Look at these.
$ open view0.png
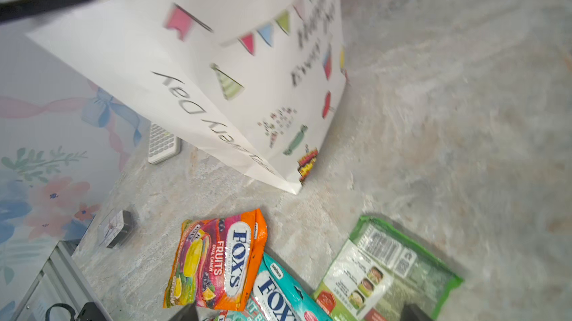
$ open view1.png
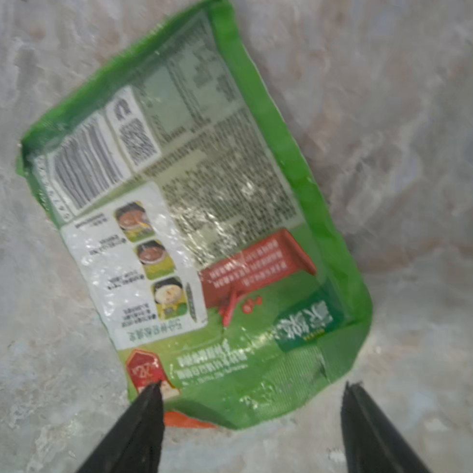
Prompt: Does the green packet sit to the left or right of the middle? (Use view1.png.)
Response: left

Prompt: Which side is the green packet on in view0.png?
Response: right

